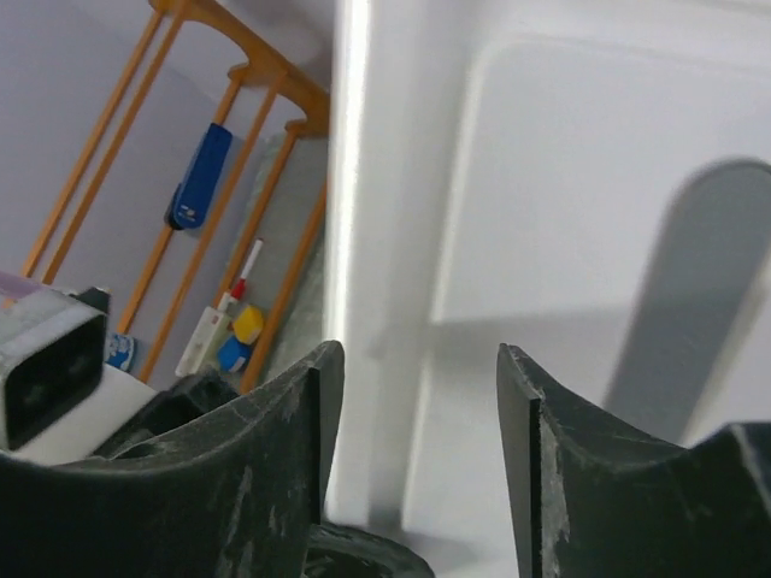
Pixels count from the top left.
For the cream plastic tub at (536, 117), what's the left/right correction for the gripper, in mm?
right 30 millimetres

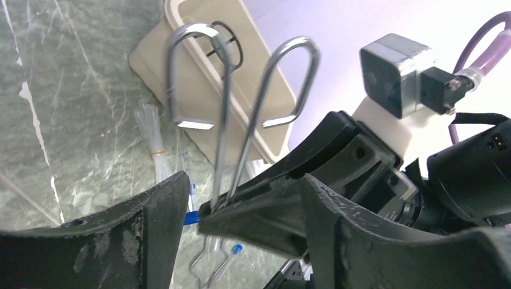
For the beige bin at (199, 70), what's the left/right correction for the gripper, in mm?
left 71 millimetres

